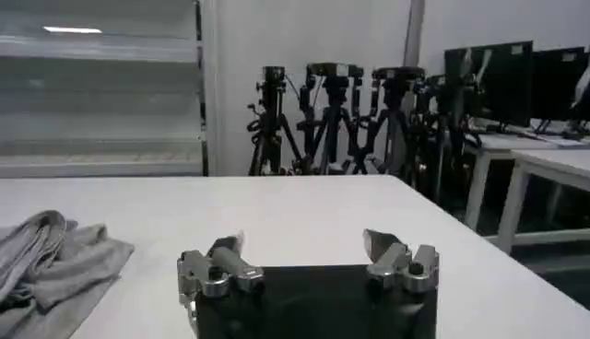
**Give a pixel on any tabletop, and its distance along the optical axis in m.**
(304, 207), 0.57 meters

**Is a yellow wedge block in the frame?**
no

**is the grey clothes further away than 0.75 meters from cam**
no

